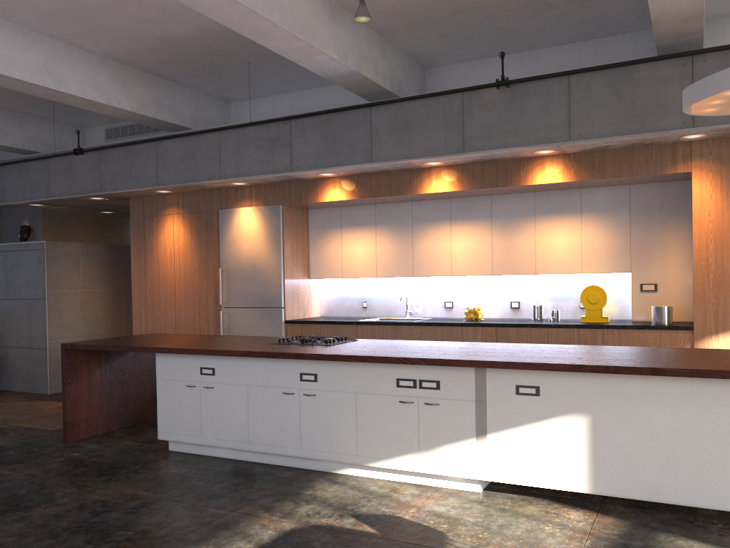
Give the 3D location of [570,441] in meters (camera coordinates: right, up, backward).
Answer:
(1.17, -1.00, -4.14)

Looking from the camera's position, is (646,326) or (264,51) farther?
(264,51)

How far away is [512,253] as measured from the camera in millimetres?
6972

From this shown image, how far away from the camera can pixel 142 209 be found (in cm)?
863

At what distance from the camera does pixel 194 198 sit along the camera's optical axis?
8226 millimetres

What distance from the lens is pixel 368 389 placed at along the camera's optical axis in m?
4.78

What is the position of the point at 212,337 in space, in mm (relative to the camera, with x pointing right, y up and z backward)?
(-1811, -506, -6385)

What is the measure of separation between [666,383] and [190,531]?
3055 millimetres

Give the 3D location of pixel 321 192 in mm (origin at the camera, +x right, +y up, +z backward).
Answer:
(-829, 1118, -7393)

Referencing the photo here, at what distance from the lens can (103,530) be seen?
12.8 ft

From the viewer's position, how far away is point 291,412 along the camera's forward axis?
5083 mm

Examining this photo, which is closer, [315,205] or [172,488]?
[172,488]

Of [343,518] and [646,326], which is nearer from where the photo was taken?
[343,518]

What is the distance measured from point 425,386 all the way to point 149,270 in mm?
5455

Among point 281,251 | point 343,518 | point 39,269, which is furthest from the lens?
point 39,269

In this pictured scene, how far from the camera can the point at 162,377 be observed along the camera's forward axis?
569 centimetres

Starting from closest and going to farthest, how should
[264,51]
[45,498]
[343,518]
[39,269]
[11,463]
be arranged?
[343,518] → [45,498] → [11,463] → [264,51] → [39,269]

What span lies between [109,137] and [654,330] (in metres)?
8.21

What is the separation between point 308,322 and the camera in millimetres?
7494

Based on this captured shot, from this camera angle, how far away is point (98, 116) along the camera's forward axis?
921 cm

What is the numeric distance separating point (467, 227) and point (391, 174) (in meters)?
1.05

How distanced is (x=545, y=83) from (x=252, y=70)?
3.46 m

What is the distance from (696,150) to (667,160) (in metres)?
0.25
